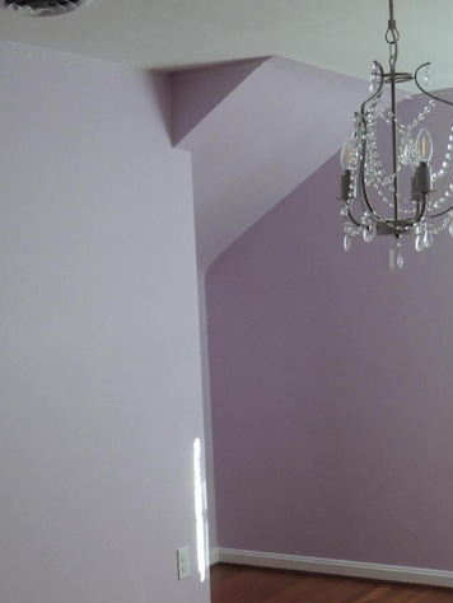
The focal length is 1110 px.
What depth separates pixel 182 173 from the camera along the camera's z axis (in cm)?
435

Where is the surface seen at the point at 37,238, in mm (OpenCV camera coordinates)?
(-621, -206, 3643)

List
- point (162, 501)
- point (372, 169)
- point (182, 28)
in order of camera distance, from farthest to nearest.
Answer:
1. point (162, 501)
2. point (182, 28)
3. point (372, 169)

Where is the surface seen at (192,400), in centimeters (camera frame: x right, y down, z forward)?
(-13, 39, 438)

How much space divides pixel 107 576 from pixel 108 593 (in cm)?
6

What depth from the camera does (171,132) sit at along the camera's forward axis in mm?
4278

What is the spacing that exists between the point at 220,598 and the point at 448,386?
1427 millimetres

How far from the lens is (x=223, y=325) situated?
18.4 ft

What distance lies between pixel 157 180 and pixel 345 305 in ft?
4.75

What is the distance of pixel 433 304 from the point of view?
5091 mm

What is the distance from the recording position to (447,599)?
490cm

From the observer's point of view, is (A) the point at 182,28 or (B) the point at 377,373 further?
(B) the point at 377,373

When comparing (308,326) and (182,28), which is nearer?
(182,28)

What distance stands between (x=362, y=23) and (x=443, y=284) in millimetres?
1786

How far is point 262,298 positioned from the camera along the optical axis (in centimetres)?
549

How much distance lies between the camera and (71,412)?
3749mm

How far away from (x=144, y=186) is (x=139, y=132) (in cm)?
19

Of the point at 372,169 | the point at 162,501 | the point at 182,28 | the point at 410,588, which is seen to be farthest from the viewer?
the point at 410,588

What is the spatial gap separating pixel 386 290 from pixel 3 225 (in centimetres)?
224

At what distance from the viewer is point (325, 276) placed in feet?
17.5

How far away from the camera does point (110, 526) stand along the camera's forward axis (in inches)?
154

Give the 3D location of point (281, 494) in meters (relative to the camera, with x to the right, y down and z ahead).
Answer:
(0.28, 0.96, 5.48)

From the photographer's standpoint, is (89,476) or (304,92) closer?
(89,476)
